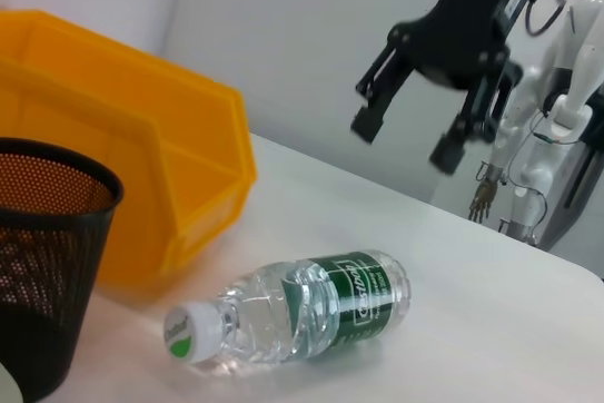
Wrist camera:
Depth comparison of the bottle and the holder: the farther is the bottle.
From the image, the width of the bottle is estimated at 6.0cm.
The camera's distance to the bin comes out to 39.8cm.
